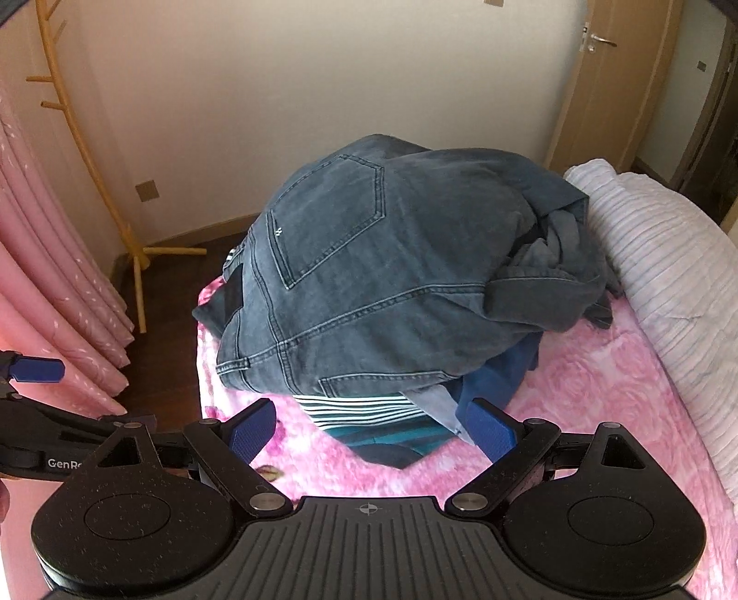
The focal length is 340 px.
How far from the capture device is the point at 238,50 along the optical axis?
792 mm

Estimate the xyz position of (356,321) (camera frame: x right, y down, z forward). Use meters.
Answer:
(-0.008, -0.002, 0.341)

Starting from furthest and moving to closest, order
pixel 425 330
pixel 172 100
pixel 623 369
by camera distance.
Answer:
pixel 172 100, pixel 623 369, pixel 425 330

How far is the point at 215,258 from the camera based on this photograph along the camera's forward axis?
4.239 feet

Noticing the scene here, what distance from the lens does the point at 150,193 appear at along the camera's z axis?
1.080m

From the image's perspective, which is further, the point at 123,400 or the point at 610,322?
the point at 123,400

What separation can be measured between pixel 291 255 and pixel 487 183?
0.908 ft

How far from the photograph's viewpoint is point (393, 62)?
0.977 meters

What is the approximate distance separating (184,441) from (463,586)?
3.16 inches

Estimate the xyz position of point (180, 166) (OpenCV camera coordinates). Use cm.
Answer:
(-67.6, -57.5, 105.1)

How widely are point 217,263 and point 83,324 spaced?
63.1cm

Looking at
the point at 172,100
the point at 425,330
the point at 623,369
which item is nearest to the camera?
the point at 425,330

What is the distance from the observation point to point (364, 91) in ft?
3.447

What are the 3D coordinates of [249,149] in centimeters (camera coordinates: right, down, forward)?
(-41.9, -63.5, 110.8)

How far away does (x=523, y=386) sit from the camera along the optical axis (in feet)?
1.537

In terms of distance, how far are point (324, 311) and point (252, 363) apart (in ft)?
0.318

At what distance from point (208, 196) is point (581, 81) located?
169.2cm

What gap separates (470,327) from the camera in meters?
0.337

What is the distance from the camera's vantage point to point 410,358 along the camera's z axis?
0.340 meters

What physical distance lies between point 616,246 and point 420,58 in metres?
0.976

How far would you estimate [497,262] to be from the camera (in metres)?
0.332

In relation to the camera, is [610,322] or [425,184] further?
[610,322]

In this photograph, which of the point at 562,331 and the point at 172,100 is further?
the point at 172,100
